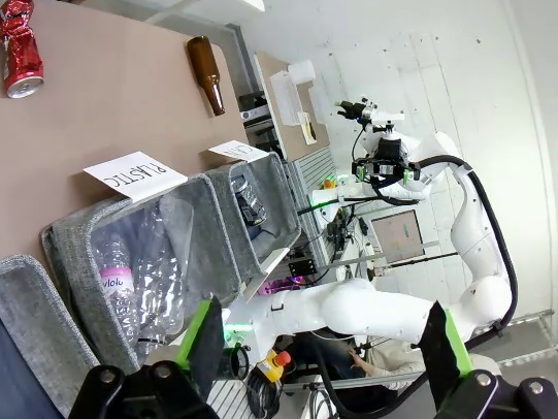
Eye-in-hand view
Prompt: what depth is the red can at 20,46 at
Use cm. Roughly is fine. Say it as you would aloud.
Response: Thirty-five centimetres

Prompt: What is the depth value of the point at 457,268, in cm? Roughly is fine. Say it as you would aloud.
Response: Three hundred twenty-seven centimetres

Prompt: camera to the point at 59,110 distance pls
Use cm. Roughly is fine. Say it as you would aloud.
Response: Forty-five centimetres

Prompt: Tell me how far into the scene the point at 402,260 sits, measured from the camera. Use cm. Roughly is fine. Say it as you would aloud.
Response: Two hundred eighty-six centimetres

Prompt: 200 centimetres — is the point at 504,53 closer than that to the camera? Yes or no?
Response: No

Prompt: Can you tell me whether the point at 32,45 or the point at 518,234 is closer to the camera?
Response: The point at 32,45

